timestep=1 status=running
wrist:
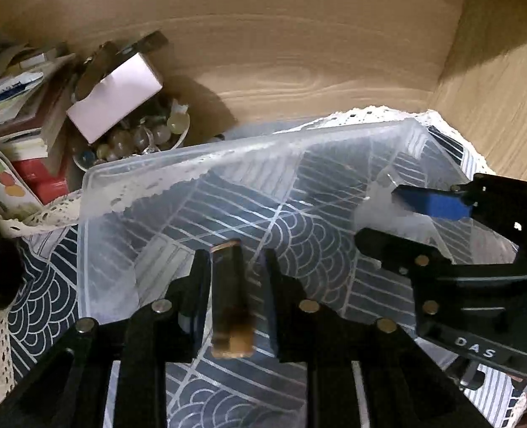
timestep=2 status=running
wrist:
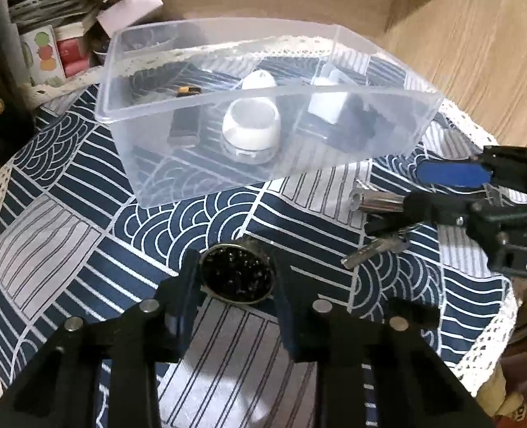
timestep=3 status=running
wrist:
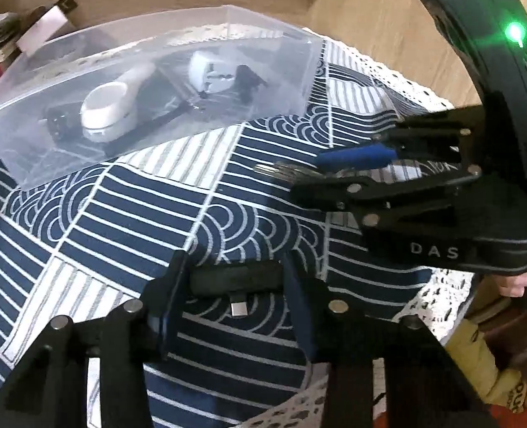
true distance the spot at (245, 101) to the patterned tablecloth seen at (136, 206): 112 mm
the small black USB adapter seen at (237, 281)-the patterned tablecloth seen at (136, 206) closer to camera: the small black USB adapter
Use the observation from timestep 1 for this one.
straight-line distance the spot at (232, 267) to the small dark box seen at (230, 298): 17 mm
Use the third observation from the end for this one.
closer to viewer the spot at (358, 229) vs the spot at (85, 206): the spot at (85, 206)
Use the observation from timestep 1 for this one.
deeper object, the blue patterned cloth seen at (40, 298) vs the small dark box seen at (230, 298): the blue patterned cloth
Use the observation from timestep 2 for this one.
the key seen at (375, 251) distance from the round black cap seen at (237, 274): 96 mm
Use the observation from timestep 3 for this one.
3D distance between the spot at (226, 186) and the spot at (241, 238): 38 mm
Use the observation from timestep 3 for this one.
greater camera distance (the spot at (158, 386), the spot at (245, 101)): the spot at (245, 101)
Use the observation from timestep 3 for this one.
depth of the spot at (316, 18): 384 mm
